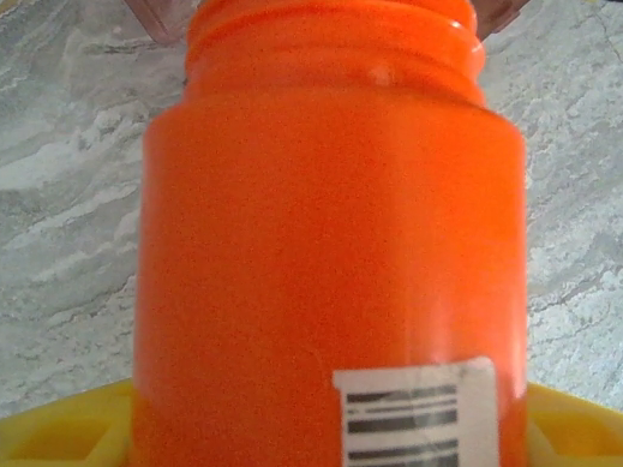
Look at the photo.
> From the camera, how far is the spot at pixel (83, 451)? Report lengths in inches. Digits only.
2.7
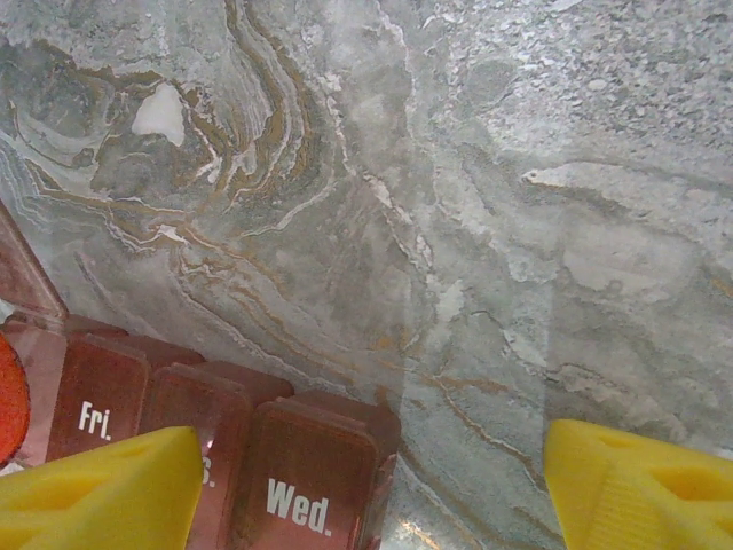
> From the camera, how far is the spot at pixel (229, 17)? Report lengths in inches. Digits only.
5.1
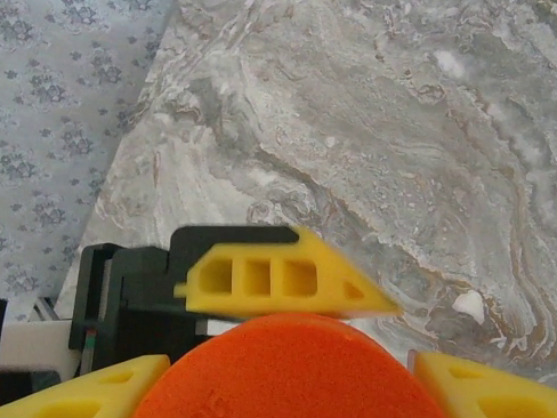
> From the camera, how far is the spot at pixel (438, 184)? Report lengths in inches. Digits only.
12.6
